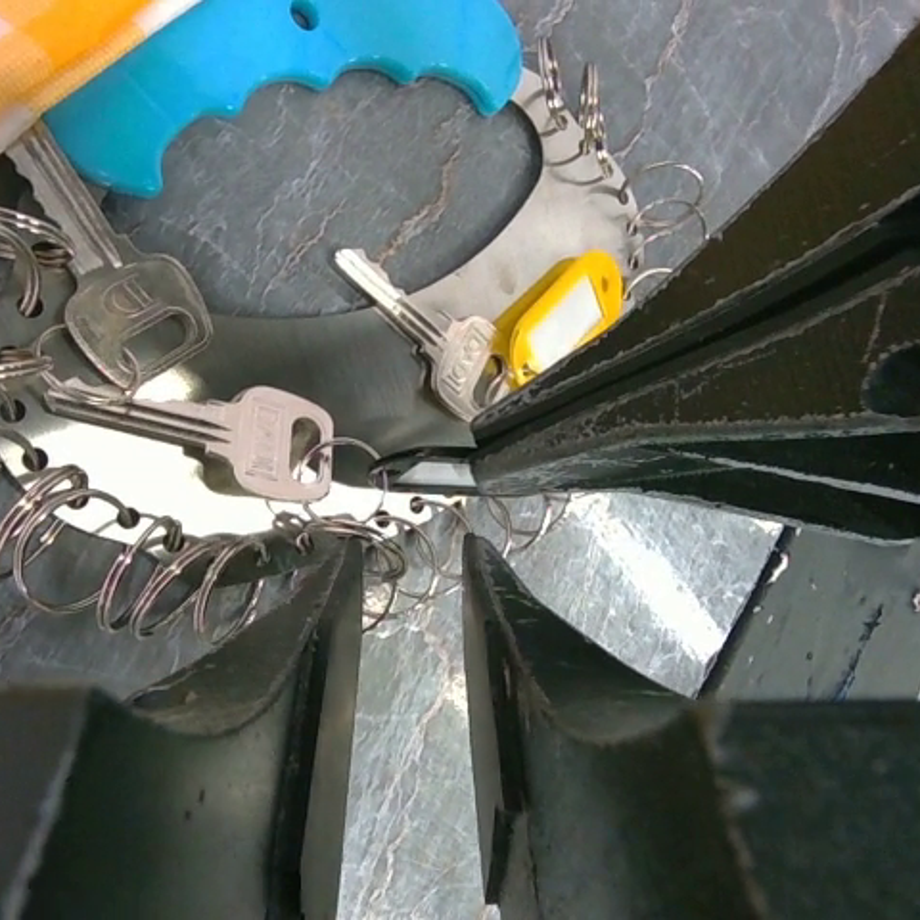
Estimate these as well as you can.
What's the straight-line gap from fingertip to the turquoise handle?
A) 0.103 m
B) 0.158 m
A) 0.103 m
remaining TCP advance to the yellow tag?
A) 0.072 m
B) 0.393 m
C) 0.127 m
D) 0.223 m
A) 0.072 m
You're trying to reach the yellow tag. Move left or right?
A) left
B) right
B) right
